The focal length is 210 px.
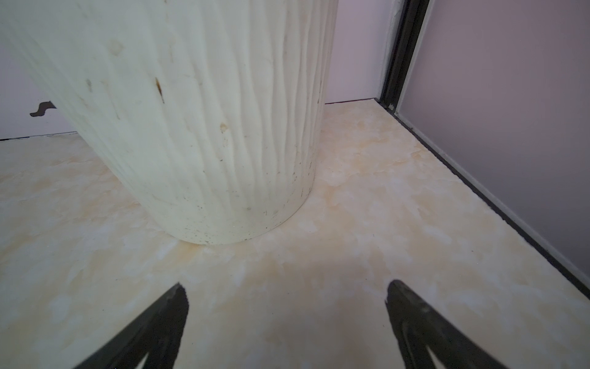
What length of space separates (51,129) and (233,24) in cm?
56.6

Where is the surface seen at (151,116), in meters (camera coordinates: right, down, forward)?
(-0.071, -0.029, 0.109)

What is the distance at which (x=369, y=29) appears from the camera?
1.363 feet

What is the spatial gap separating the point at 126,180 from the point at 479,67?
1.464ft

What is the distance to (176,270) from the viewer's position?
19.5cm

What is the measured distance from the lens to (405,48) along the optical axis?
40.1 centimetres

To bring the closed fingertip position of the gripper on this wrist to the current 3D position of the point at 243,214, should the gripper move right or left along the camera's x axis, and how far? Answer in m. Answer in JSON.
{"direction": "left", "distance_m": 0.036}

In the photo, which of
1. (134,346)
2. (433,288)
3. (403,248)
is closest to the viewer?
(134,346)

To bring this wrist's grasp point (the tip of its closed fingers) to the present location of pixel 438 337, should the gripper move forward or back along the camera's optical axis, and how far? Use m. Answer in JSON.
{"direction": "back", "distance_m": 0.030}

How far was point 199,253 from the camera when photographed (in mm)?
206

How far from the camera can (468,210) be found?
0.23 m

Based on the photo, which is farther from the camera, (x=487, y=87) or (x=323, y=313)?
(x=487, y=87)

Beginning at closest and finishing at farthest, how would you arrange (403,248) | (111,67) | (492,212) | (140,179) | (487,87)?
(111,67) → (140,179) → (403,248) → (492,212) → (487,87)

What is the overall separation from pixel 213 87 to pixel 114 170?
0.349 feet

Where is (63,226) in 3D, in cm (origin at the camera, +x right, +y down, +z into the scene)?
(-25.5, 5.5, 23.7)

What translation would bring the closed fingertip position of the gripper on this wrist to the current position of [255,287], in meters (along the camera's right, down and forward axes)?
(-0.026, 0.042, 0.087)

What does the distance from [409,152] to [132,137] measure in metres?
0.33

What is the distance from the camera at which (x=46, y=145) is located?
1.212 ft

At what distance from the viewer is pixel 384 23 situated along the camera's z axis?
412 mm

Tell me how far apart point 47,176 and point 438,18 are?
664 millimetres

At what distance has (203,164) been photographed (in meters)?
0.14

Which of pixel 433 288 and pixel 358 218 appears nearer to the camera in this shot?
pixel 433 288

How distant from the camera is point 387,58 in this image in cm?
44.1

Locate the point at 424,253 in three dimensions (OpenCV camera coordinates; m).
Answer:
(0.131, 0.070, 0.195)

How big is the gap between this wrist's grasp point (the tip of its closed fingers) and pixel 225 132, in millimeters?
88

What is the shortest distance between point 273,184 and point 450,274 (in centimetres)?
17.2
